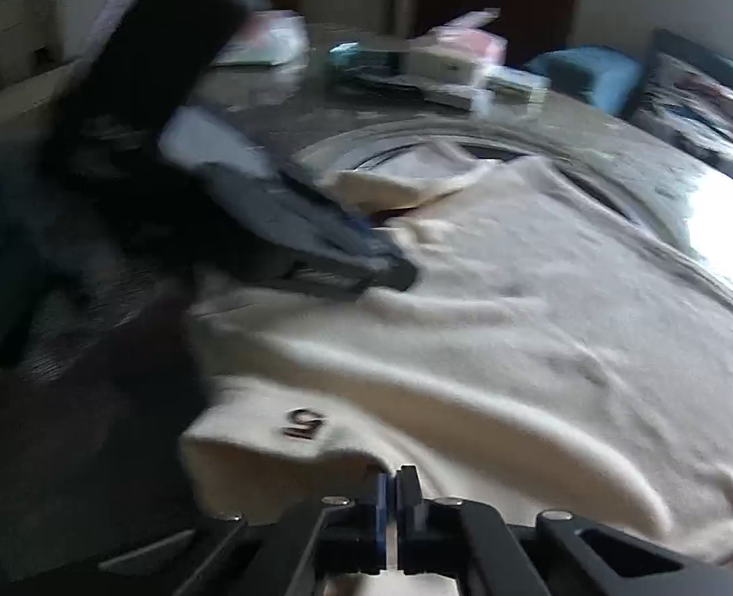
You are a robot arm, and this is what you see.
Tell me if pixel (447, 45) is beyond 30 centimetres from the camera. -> yep
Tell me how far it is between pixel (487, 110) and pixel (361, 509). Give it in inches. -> approx. 19.6 inches
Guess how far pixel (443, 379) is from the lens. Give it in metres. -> approx. 0.226 metres
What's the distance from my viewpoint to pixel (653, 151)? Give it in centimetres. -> approx. 49.1 centimetres
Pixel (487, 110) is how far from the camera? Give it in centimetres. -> approx. 50.6 centimetres
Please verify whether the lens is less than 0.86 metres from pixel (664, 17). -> nope
